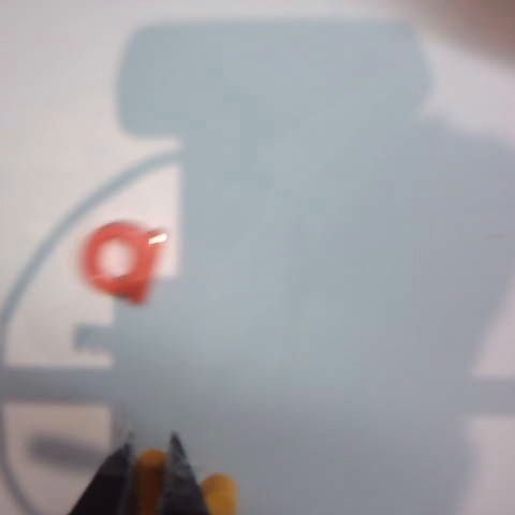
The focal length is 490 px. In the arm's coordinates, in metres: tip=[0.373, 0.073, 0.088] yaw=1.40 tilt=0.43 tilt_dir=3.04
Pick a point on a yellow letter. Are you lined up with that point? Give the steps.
Yellow letter: pixel (151, 472)
Where the gripper would land: (174, 356)
Offset right in the image ~ 0.000 m
Offset up in the image ~ -0.007 m
Image right, in the arm's axes = (cos(yaw), sin(yaw)) = (cos(1.40), sin(1.40)) = (0.170, 0.985)
Image up, in the arm's axes = (-sin(yaw), cos(yaw)) = (-0.985, 0.170)
Move = offset right * image right + offset up * image up = 0.000 * (0.170, 0.985) + (-0.007) * (-0.985, 0.170) = (0.007, -0.001) m
Target = tip + move = (0.373, 0.073) + (0.007, -0.001) = (0.380, 0.072) m
Distance to move = sqrt(0.007**2 + (-0.001)**2) = 0.007 m
Lined up (within 0.02 m)? 0.007 < 0.02, so yes
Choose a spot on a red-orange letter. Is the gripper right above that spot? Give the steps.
Red-orange letter: pixel (122, 261)
Where the gripper would land: (174, 356)
Offset right in the image ~ -0.015 m
Offset up in the image ~ 0.029 m
Image right, in the arm's axes = (cos(yaw), sin(yaw)) = (cos(1.40), sin(1.40)) = (0.170, 0.985)
Image up, in the arm's axes = (-sin(yaw), cos(yaw)) = (-0.985, 0.170)
Move = offset right * image right + offset up * image up = -0.015 * (0.170, 0.985) + 0.029 * (-0.985, 0.170) = (-0.031, -0.010) m
Target = tip + move = (0.373, 0.073) + (-0.031, -0.010) = (0.342, 0.063) m
Distance to move = sqrt((-0.031)**2 + (-0.010)**2) = 0.033 m
Lined up (within 0.02 m)? 0.033 >= 0.02, so no
